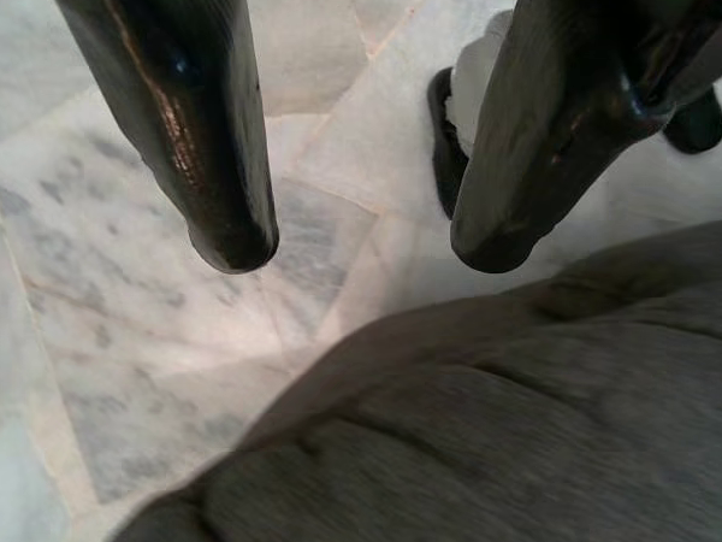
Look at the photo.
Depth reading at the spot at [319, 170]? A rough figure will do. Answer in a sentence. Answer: The camera is separated from the spot at [319, 170] by 61 cm.
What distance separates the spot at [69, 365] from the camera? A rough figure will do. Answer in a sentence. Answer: The spot at [69, 365] sits 64 cm from the camera.
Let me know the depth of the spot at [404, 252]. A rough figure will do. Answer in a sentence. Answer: As far as I can tell, the spot at [404, 252] is 62 cm from the camera.
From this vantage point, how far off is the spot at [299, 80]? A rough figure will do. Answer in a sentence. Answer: From the lens, the spot at [299, 80] is about 61 cm away.
